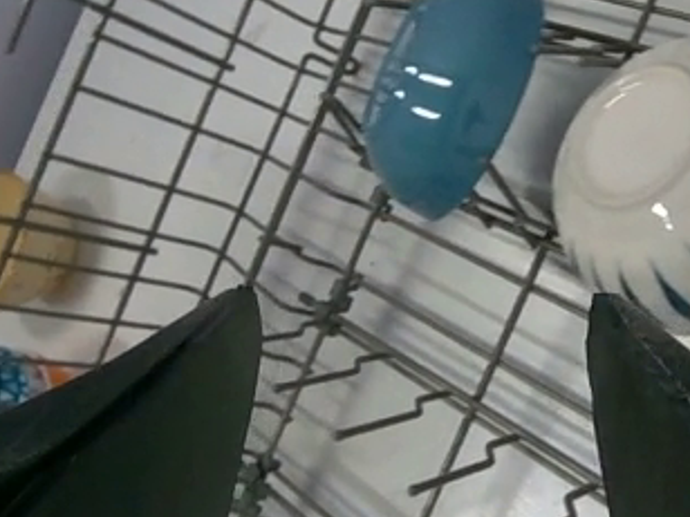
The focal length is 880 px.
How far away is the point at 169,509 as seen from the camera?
0.108 metres

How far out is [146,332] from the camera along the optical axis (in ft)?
2.152

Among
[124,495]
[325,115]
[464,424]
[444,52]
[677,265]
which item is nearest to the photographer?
[124,495]

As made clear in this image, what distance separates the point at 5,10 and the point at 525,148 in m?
0.570

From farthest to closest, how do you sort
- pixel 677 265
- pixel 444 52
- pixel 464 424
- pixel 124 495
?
pixel 464 424 → pixel 444 52 → pixel 677 265 → pixel 124 495

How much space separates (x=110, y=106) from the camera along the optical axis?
74.9cm

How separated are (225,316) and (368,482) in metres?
0.373

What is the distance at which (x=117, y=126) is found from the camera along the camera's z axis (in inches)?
29.10

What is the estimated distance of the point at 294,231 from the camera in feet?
1.836

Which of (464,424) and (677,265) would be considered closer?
(677,265)

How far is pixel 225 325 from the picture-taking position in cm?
13.1

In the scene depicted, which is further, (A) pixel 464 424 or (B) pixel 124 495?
(A) pixel 464 424

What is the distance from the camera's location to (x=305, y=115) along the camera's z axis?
1.935 feet

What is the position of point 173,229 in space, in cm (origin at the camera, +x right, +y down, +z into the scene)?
(-12.3, -2.2, 66.2)

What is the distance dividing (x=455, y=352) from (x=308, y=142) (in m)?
0.144

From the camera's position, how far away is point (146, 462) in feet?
0.329

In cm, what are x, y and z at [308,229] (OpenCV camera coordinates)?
(-2.2, -1.9, 55.2)

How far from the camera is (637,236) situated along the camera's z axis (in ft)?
0.912

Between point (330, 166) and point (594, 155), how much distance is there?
266 mm

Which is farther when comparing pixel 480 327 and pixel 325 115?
pixel 325 115

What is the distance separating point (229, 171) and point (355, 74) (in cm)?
13.2

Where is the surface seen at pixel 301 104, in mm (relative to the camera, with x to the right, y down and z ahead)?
(-29, -105, 596)

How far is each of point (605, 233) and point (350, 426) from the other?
25.1 cm
